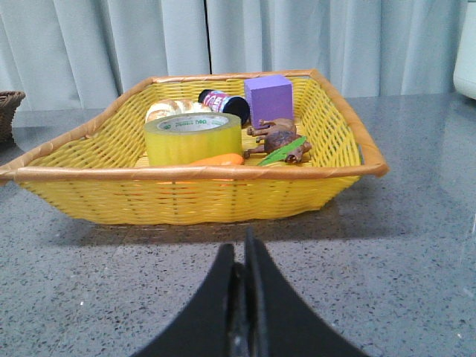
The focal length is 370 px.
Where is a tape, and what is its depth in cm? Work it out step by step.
Pixel: (193, 138)
Endpoints: (145, 144), (240, 130)
Apparent span = sqrt((240 - 145)^2 + (144 - 130)^2) = 96 px
True span: about 10.3 cm
Depth = focal length * true span / apparent span = 370 * 10.3 / 96 = 39.7 cm
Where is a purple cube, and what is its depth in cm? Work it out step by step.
Pixel: (268, 99)
Endpoints: (248, 104), (293, 96)
Apparent span = sqrt((293 - 248)^2 + (104 - 96)^2) = 46 px
True span: about 6.4 cm
Depth = focal length * true span / apparent span = 370 * 6.4 / 46 = 51.5 cm
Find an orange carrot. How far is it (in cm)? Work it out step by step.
Pixel: (216, 159)
Endpoints: (199, 160), (243, 159)
Apparent span = sqrt((243 - 199)^2 + (160 - 159)^2) = 44 px
True span: about 3.9 cm
Depth = focal length * true span / apparent span = 370 * 3.9 / 44 = 32.8 cm
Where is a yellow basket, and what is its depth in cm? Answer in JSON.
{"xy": [193, 195], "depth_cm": 28.5}
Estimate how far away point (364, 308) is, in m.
0.223
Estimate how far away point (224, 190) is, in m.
0.279
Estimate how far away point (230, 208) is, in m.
0.298
